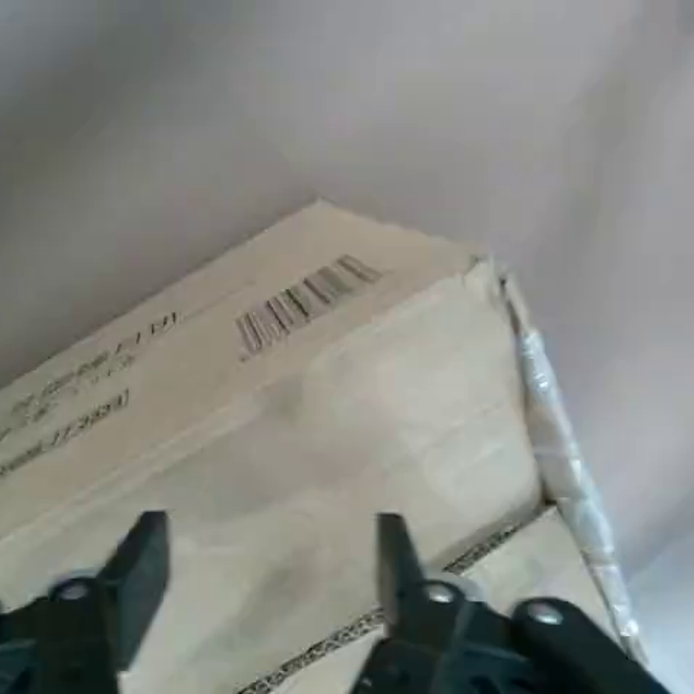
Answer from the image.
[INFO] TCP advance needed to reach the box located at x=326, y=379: 10 millimetres
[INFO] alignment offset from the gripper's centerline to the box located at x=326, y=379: 14 millimetres right and 43 millimetres up
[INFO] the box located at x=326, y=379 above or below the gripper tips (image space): above
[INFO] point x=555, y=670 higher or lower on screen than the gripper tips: lower
